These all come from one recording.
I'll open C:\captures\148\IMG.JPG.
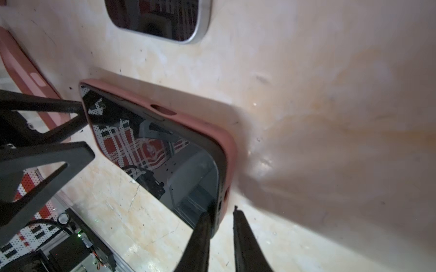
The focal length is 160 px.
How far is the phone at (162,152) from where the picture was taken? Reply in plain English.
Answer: The camera is separated from the phone at (162,152) by 10.5 centimetres.
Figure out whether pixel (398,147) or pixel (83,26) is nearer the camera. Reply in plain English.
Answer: Looking at pixel (83,26) and pixel (398,147), what sits nearer the lens is pixel (398,147).
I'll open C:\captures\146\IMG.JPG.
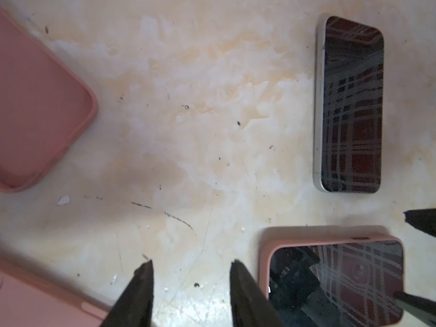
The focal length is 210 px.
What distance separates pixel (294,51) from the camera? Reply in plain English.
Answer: As far as I can tell, pixel (294,51) is 19.2 centimetres from the camera.
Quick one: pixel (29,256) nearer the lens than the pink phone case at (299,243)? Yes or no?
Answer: yes
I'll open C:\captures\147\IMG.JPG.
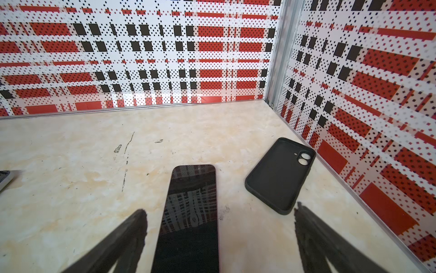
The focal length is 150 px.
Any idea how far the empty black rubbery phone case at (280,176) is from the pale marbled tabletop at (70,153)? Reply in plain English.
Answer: The estimated distance from the pale marbled tabletop at (70,153) to the empty black rubbery phone case at (280,176) is 37.8 centimetres.
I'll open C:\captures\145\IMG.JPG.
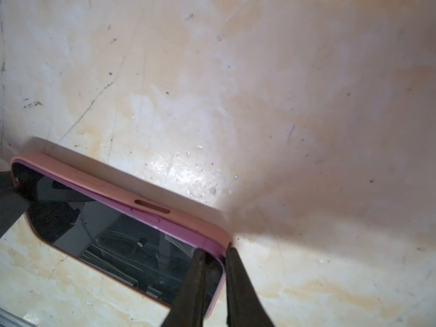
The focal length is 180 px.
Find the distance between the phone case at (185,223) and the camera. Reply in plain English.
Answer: Measured from the camera, the phone case at (185,223) is 10.2 centimetres away.
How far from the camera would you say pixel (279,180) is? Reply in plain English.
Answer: In this image, the depth of pixel (279,180) is roughly 9.0 centimetres.
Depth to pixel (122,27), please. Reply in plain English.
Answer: As far as I can tell, pixel (122,27) is 8.0 centimetres from the camera.
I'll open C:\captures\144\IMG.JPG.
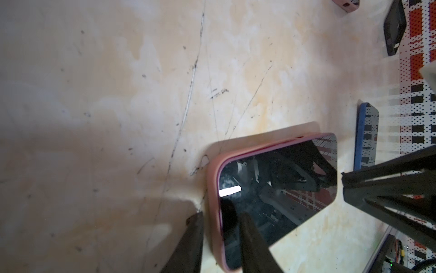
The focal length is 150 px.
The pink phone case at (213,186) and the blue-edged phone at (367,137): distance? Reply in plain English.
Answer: distance from the pink phone case at (213,186) to the blue-edged phone at (367,137) is roughly 28.2 centimetres
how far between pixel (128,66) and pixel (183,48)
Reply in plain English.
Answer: Straight-line distance, pixel (128,66) to pixel (183,48): 3.2 centimetres.
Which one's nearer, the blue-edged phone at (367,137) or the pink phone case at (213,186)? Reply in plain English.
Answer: Comparing the blue-edged phone at (367,137) with the pink phone case at (213,186), the nearer to the camera is the pink phone case.
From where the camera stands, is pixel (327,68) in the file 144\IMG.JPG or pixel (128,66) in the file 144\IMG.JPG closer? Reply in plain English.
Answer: Comparing pixel (327,68) in the file 144\IMG.JPG with pixel (128,66) in the file 144\IMG.JPG, the nearer to the camera is pixel (128,66) in the file 144\IMG.JPG.
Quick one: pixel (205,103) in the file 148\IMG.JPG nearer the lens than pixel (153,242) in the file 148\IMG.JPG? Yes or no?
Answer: yes
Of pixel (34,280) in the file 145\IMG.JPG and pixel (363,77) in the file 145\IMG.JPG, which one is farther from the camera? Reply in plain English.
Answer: Of pixel (363,77) in the file 145\IMG.JPG and pixel (34,280) in the file 145\IMG.JPG, the camera is farther from pixel (34,280) in the file 145\IMG.JPG.
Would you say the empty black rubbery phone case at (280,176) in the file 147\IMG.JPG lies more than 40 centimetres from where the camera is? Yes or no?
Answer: no
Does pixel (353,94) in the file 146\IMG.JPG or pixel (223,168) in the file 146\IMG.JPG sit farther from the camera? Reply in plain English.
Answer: Between pixel (223,168) in the file 146\IMG.JPG and pixel (353,94) in the file 146\IMG.JPG, the one that lies farther from the camera is pixel (353,94) in the file 146\IMG.JPG.
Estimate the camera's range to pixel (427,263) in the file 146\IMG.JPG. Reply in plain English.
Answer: Pixel (427,263) in the file 146\IMG.JPG is at a depth of 25.4 centimetres.
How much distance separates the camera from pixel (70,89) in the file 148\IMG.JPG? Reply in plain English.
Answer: The depth of pixel (70,89) in the file 148\IMG.JPG is 17.6 centimetres.
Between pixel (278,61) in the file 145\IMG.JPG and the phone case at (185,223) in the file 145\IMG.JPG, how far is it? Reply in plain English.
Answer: A straight line from the phone case at (185,223) in the file 145\IMG.JPG to pixel (278,61) in the file 145\IMG.JPG would be 8.6 centimetres long.
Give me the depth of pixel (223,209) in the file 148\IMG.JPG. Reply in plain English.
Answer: The distance between the lens and pixel (223,209) in the file 148\IMG.JPG is 10.1 centimetres.
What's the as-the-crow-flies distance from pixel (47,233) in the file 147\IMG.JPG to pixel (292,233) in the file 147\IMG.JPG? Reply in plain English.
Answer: As the crow flies, pixel (47,233) in the file 147\IMG.JPG to pixel (292,233) in the file 147\IMG.JPG is 29.7 centimetres.
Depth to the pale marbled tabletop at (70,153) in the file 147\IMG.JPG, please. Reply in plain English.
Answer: The image puts the pale marbled tabletop at (70,153) in the file 147\IMG.JPG at a depth of 28.1 centimetres.
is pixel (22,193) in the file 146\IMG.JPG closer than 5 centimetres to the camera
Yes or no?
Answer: no
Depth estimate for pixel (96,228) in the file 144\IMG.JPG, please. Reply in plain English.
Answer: Pixel (96,228) in the file 144\IMG.JPG lies at roughly 7.1 centimetres from the camera.
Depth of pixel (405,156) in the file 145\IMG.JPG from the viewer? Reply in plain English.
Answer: Seen from the camera, pixel (405,156) in the file 145\IMG.JPG lies at a depth of 7.4 centimetres.
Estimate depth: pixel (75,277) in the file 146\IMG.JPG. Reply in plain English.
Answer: The distance from the camera to pixel (75,277) in the file 146\IMG.JPG is 12.4 centimetres.
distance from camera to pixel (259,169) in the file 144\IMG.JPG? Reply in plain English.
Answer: Pixel (259,169) in the file 144\IMG.JPG sits 11.0 centimetres from the camera.
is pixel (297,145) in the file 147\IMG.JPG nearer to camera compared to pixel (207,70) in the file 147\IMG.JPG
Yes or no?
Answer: yes
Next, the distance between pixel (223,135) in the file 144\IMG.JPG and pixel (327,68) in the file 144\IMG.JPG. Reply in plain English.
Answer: The direct distance between pixel (223,135) in the file 144\IMG.JPG and pixel (327,68) in the file 144\IMG.JPG works out to 17.3 centimetres.
